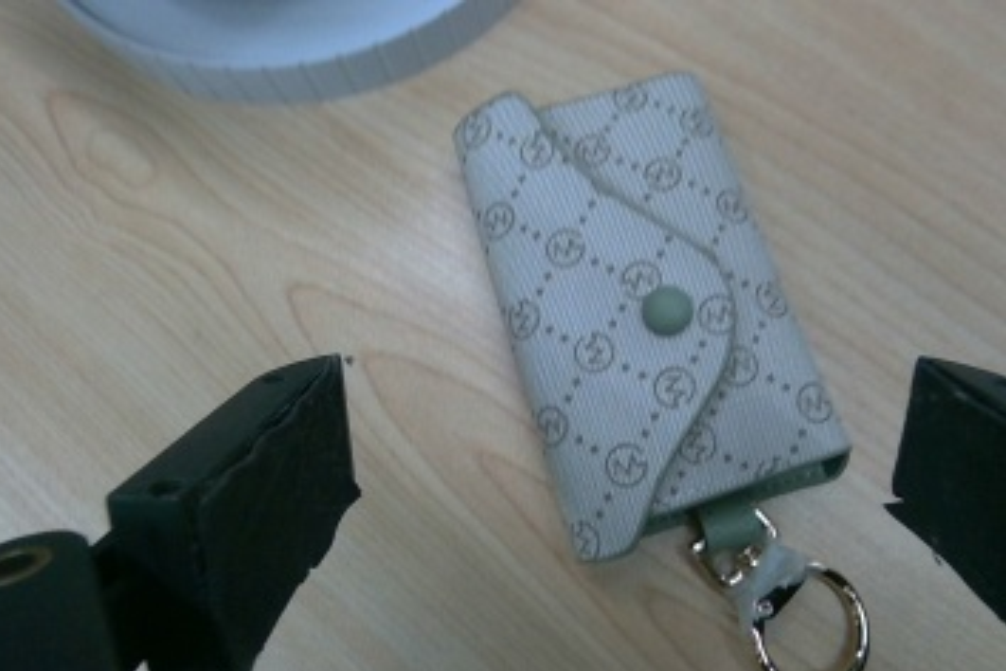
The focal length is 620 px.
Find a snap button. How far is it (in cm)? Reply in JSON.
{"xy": [669, 311], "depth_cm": 12.9}
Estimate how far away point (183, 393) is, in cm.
15.5
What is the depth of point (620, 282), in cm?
13.4
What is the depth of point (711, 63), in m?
0.174
